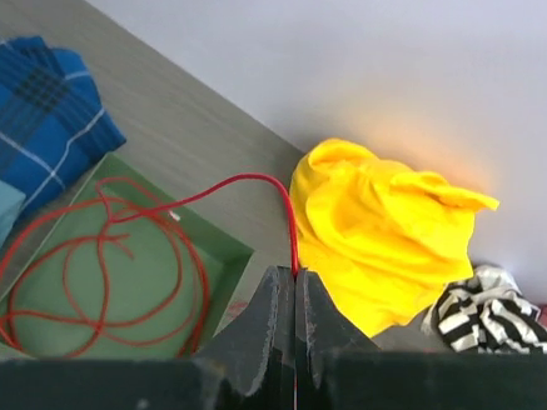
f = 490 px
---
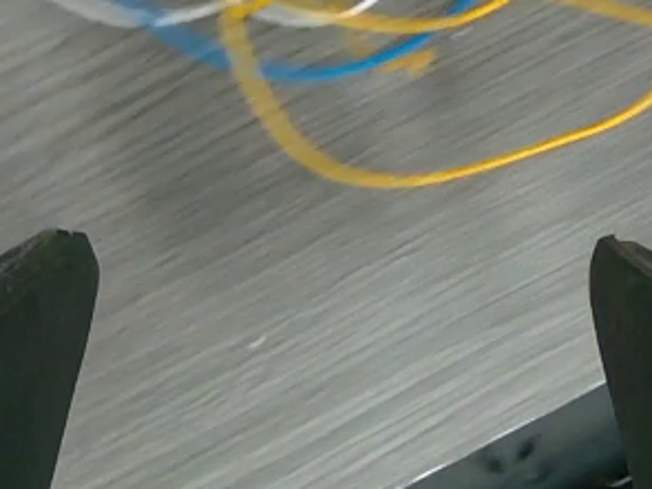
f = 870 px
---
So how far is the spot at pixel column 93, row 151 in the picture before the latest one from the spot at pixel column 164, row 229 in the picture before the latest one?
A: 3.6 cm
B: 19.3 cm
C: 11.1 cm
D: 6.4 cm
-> C
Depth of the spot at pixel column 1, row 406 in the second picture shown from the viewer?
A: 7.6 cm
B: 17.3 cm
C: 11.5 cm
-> C
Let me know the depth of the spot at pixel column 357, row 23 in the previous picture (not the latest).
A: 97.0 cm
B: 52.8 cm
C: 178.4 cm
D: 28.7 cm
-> B
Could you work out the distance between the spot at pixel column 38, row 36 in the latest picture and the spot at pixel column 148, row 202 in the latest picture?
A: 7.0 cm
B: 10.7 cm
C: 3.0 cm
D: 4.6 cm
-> D
